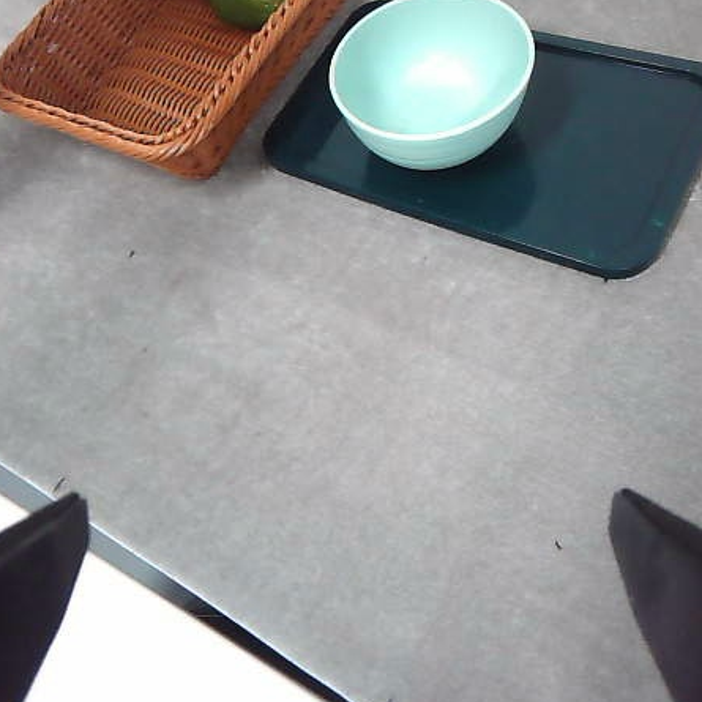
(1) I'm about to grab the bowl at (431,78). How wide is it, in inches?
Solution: about 4.6 inches
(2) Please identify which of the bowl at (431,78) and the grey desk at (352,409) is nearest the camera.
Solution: the grey desk
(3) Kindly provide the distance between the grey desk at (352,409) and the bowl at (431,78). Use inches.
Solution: about 9.0 inches
